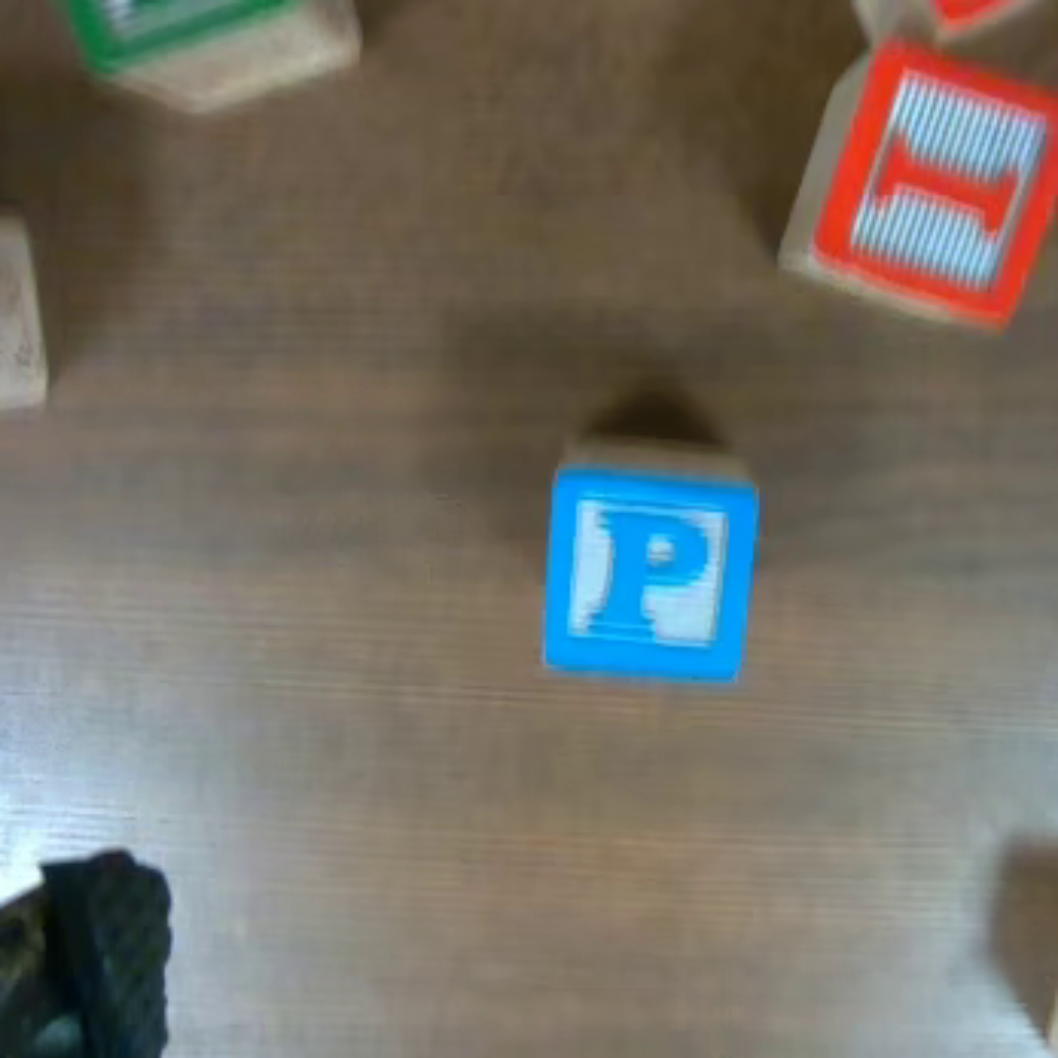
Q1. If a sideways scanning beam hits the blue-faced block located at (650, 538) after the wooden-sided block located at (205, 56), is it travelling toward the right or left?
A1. Right.

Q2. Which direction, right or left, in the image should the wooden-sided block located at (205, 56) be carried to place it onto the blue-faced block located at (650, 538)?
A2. Right.

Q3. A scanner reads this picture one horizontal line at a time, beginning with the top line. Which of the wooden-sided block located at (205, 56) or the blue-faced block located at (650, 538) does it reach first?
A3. The wooden-sided block.

